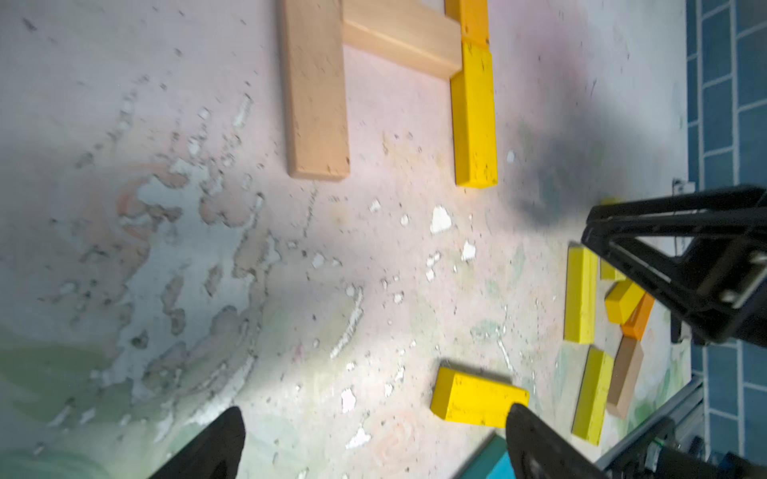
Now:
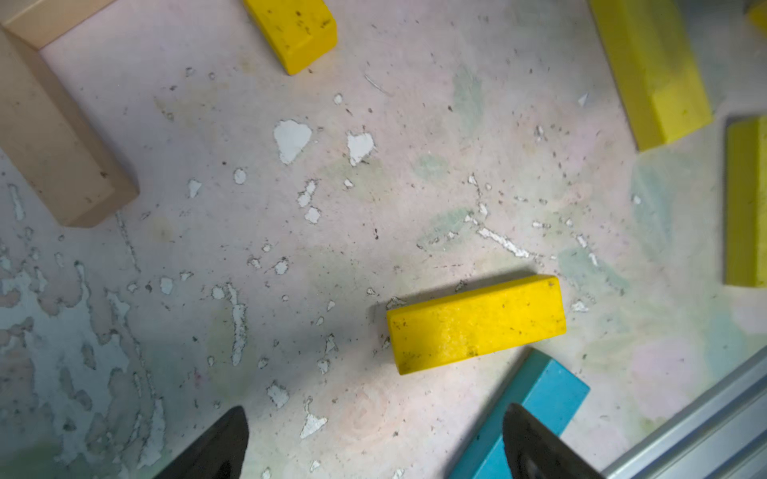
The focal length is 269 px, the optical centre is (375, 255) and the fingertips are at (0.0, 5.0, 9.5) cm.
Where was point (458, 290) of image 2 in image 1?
[477, 373]
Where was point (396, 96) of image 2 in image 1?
[493, 237]
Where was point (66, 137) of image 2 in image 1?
[339, 118]
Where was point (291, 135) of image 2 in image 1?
[441, 218]
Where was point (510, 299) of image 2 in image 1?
[509, 394]
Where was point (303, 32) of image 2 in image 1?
[483, 176]
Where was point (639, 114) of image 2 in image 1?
[571, 321]
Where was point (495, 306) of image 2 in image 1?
[502, 395]
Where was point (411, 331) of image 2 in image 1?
[461, 390]
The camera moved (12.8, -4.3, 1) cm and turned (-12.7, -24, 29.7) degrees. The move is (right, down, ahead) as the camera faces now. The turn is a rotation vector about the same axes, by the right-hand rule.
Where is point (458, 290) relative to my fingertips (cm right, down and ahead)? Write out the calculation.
Same point in image 1: (477, 373)
Lens distortion: small
Corrected for the turn = (477, 373) rotated by (12.7, 24, -29.7) degrees = (675, 220)
Parallax in x = 675 − 458 = 217 px
Pixels from centre = 675 − 375 = 300 px
Depth = (focal length × move right − pixels from centre × move ahead) / parallax = (269 × 12.8 − 300 × 1) / 217 = (3443.2 − 300) / 217 = 3143.2 / 217 = 14.5 cm
Right of the camera ≈ 4.5 cm
Down from the camera ≈ 1.7 cm
Offset = (right, down, depth) − fingertips = (4.5, 1.7, 14.5) − (0.0, 5.0, 9.5) = (4.5, -3.3, 5.0) cm
Is that point where the fingertips would close? no
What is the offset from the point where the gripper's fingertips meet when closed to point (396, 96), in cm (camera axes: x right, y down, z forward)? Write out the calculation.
Same point in image 1: (493, 237)
Lens distortion: small
Corrected for the turn = (493, 237) rotated by (12.7, 24, -29.7) degrees = (624, 40)
Parallax in x = 624 − 396 = 228 px
Pixels from centre = 624 − 375 = 249 px
Depth = (focal length × move right − pixels from centre × move ahead) / parallax = (269 × 12.8 − 249 × 1) / 228 = (3443.2 − 249) / 228 = 3194.2 / 228 = 14.0 cm
Right of the camera ≈ 1.1 cm
Down from the camera ≈ -7.8 cm
Offset = (right, down, depth) − fingertips = (1.1, -7.8, 14.0) − (0.0, 5.0, 9.5) = (1.1, -12.8, 4.5) cm
Is that point where the fingertips would close? no
